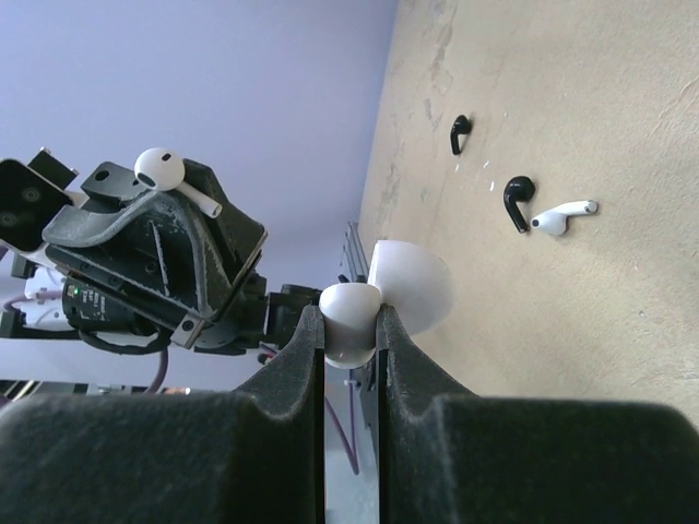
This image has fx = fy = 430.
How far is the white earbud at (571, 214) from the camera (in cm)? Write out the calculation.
Real size ~ 2.9 cm
Endpoints: (537, 229), (597, 204)
Apparent size = sqrt((597 - 537)**2 + (229 - 204)**2) = 65 px
Distance = focal length * real size / apparent size = 430 * 2.9 / 65 = 19.2 cm
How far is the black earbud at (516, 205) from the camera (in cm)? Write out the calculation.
Real size ~ 2.7 cm
Endpoints: (514, 223), (521, 175)
Apparent size = sqrt((521 - 514)**2 + (223 - 175)**2) = 49 px
Distance = focal length * real size / apparent size = 430 * 2.7 / 49 = 23.7 cm
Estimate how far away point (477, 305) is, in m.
0.303
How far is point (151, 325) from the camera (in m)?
0.317
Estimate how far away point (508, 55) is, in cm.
29.2
